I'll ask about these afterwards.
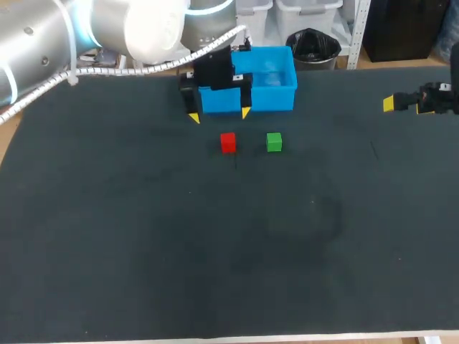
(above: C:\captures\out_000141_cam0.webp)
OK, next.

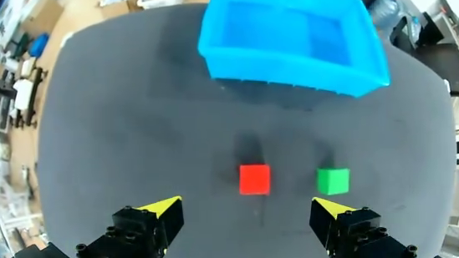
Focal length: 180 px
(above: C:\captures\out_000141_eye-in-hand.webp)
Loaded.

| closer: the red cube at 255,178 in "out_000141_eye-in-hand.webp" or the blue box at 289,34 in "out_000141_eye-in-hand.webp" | The red cube |
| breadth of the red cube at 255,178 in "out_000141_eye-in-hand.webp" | 3.2 centimeters |
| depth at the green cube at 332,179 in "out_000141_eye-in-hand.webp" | 18.3 centimeters |
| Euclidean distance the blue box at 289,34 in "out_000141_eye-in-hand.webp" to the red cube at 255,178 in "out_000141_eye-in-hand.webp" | 21.3 centimeters |
